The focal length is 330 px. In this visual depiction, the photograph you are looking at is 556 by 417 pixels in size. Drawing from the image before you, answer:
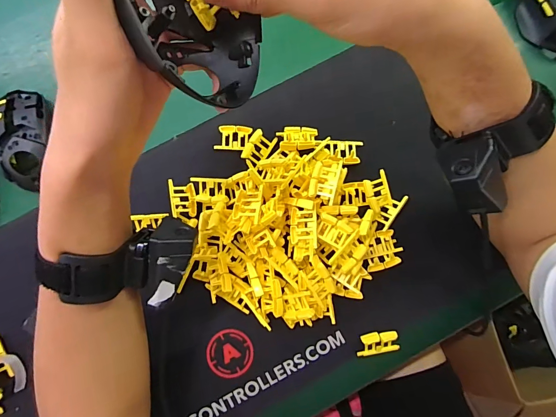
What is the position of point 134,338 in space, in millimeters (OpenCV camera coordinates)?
(-116, 105, 270)

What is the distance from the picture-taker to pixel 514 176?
250mm

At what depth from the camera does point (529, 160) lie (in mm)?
239

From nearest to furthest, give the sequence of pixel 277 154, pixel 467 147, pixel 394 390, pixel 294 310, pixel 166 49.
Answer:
pixel 166 49 < pixel 467 147 < pixel 294 310 < pixel 277 154 < pixel 394 390

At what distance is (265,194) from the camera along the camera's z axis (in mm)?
342

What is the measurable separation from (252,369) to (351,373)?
0.335 ft

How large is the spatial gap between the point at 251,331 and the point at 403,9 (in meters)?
0.30

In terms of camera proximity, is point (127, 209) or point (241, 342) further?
point (241, 342)

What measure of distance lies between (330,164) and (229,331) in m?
0.20

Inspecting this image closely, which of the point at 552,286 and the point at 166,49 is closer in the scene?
the point at 166,49

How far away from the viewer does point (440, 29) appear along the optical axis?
0.17m

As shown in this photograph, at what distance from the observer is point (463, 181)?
8.12 inches

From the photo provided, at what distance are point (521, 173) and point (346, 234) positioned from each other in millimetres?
149

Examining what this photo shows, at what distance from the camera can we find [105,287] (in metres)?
0.22

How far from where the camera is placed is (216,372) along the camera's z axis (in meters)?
0.34

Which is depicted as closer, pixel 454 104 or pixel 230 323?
pixel 454 104

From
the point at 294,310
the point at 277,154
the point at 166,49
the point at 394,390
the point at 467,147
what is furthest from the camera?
the point at 394,390

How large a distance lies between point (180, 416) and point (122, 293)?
172 mm

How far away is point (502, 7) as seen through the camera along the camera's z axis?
16.51 inches

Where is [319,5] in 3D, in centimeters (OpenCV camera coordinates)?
(2.0, -10.0, 16.5)

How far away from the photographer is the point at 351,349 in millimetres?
346

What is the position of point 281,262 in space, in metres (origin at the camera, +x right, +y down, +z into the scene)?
(0.004, 0.053, 0.333)

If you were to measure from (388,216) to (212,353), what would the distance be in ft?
0.76
